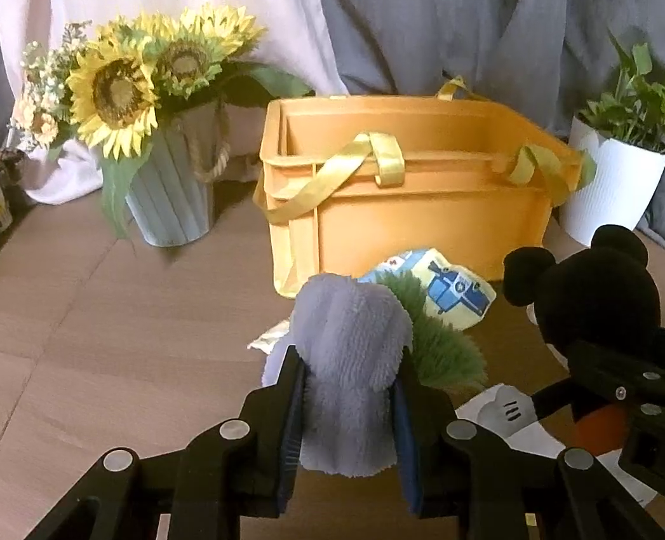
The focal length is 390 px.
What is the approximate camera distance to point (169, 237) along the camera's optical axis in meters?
0.426

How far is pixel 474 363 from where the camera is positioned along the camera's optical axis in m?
0.151

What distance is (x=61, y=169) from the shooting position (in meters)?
0.546

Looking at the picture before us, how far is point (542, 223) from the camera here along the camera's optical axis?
1.101ft

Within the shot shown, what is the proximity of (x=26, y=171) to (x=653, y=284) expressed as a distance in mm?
773

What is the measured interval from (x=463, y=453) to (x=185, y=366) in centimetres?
28.3

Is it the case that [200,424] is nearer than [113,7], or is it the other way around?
[200,424]

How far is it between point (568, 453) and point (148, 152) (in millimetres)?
326

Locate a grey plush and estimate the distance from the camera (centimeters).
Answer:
[349, 365], 9.7 centimeters

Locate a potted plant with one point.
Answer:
(622, 155)

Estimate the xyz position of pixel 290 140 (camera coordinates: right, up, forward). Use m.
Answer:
(-0.049, 0.148, 0.427)

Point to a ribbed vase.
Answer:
(170, 191)

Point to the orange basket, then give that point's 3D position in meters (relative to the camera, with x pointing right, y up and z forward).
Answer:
(408, 220), at (0.064, 0.042, 0.326)

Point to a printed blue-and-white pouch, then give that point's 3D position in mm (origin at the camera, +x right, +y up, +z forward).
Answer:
(439, 287), at (90, -15, 319)

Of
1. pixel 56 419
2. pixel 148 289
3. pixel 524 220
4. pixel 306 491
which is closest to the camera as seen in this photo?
pixel 306 491

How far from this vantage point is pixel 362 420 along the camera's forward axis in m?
0.098

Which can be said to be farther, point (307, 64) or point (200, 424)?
point (307, 64)

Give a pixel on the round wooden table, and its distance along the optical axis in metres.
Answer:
(98,334), 0.328 metres

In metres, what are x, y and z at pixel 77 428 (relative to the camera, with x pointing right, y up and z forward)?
(-0.207, -0.129, 0.248)

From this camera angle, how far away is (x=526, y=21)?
0.354 meters

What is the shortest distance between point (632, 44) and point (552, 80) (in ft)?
0.454

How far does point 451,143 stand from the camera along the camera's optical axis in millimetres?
451

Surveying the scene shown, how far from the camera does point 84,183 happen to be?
0.550 m
